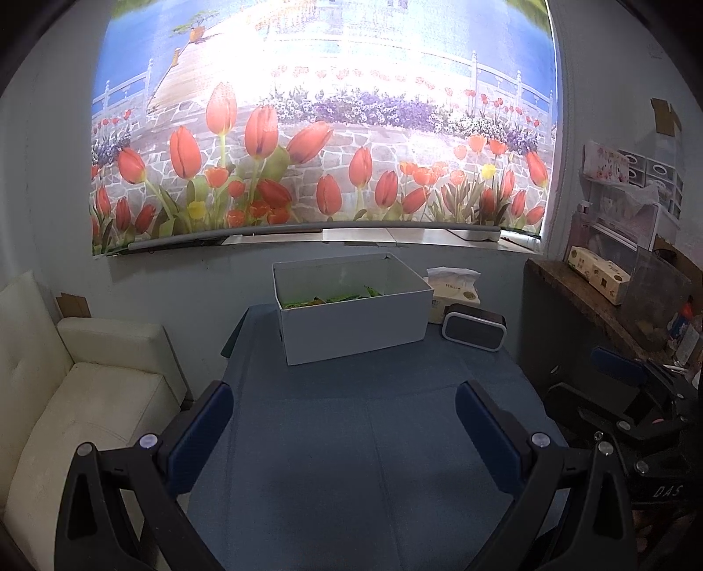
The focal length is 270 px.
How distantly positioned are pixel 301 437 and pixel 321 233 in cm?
55.5

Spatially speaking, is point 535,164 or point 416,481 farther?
point 535,164

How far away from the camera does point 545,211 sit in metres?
0.708

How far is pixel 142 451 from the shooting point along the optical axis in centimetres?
5.6

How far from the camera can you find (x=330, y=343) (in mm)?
480

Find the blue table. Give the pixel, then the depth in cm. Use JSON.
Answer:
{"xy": [374, 461], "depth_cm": 32.1}

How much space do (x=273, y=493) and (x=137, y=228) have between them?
70.5 cm

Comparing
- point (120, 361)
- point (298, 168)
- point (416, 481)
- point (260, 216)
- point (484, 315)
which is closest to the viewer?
point (416, 481)

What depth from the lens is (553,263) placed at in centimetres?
72.3

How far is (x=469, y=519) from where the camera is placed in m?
0.233

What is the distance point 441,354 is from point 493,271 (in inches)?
16.81

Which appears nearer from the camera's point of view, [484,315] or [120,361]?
[484,315]

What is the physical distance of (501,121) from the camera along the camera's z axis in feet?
1.782

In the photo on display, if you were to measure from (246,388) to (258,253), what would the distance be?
1.292 ft

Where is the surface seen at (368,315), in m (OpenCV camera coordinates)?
(0.038, 0.021, 0.474)

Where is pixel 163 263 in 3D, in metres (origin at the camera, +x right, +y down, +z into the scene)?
(-0.549, -0.121, 0.670)

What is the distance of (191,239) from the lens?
1.935ft

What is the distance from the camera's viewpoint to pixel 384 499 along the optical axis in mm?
271
